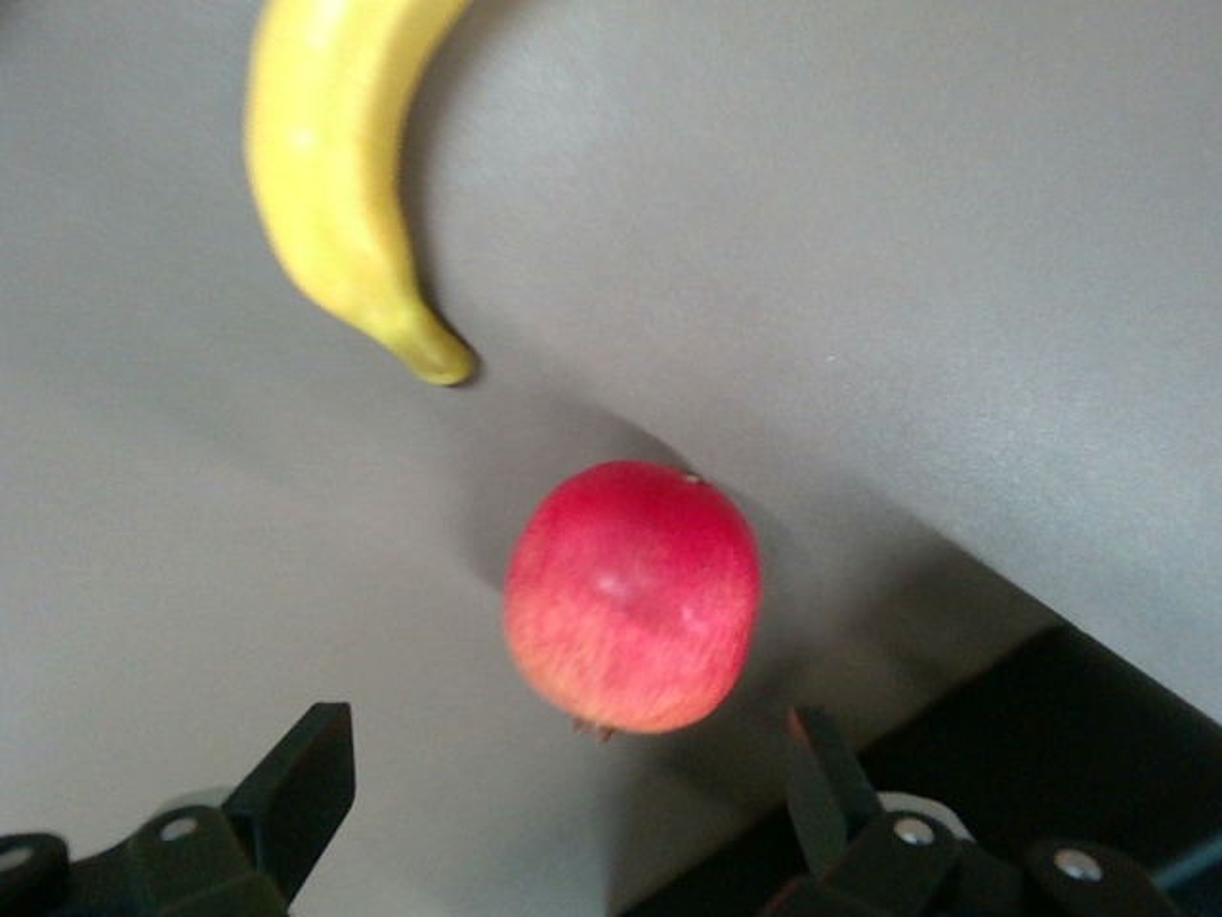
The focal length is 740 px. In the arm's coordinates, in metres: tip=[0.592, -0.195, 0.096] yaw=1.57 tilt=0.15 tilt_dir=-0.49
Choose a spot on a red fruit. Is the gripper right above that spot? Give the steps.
Red fruit: at (632, 597)
Spot straight below the gripper: (585, 679)
Error right in the picture ≈ 0.013 m
Error up in the picture ≈ 0.023 m
Picture right, in the arm's axes = (cos(yaw), sin(yaw)) = (cos(1.57), sin(1.57)) = (0.001, 1.000)
Picture up, in the arm's axes = (-sin(yaw), cos(yaw)) = (-1.000, 0.001)
Move = error right * picture right + error up * picture up = 0.013 * (0.001, 1.000) + 0.023 * (-1.000, 0.001) = (-0.023, 0.013) m
Target = tip + move = (0.592, -0.195) + (-0.023, 0.013) = (0.569, -0.182) m
Distance to move = sqrt((-0.023)^2 + 0.013^2) = 0.026 m
Lined up (within 0.02 m)? 0.026 >= 0.02, so no
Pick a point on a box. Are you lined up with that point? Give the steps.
Box: at (1089, 767)
Spot straight below the gripper: (585, 679)
Error right in the picture ≈ 0.135 m
Error up in the picture ≈ -0.029 m
Picture right, in the arm's axes = (cos(yaw), sin(yaw)) = (cos(1.57), sin(1.57)) = (0.001, 1.000)
Picture up, in the arm's axes = (-sin(yaw), cos(yaw)) = (-1.000, 0.001)
Move = error right * picture right + error up * picture up = 0.135 * (0.001, 1.000) + (-0.029) * (-1.000, 0.001) = (0.029, 0.135) m
Target = tip + move = (0.592, -0.195) + (0.029, 0.135) = (0.621, -0.060) m
Distance to move = sqrt(0.029^2 + 0.135^2) = 0.138 m
Lined up (within 0.02 m)? 0.138 >= 0.02, so no
